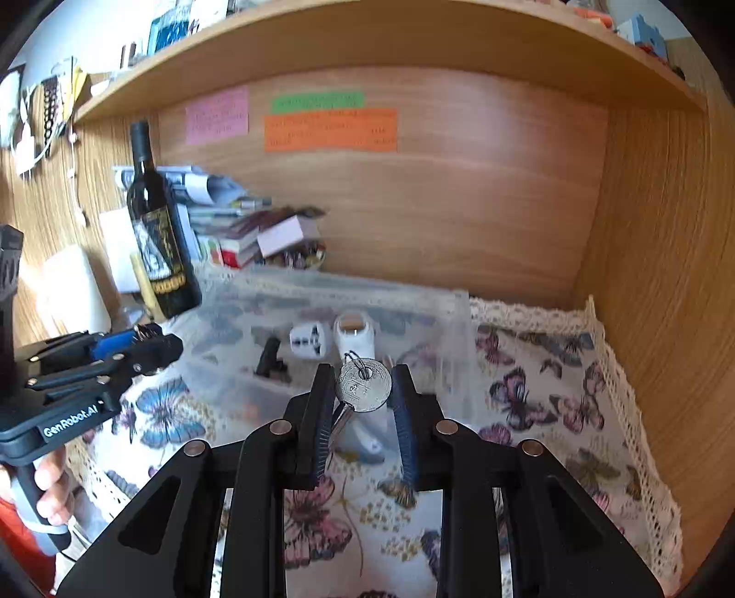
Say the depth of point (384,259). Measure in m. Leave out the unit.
0.439
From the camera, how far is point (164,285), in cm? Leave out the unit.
32.5
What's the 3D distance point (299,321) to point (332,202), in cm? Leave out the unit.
18.8
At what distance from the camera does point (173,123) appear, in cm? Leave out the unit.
36.9
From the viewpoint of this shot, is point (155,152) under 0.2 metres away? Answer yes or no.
No.
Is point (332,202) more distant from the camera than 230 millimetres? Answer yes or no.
Yes.
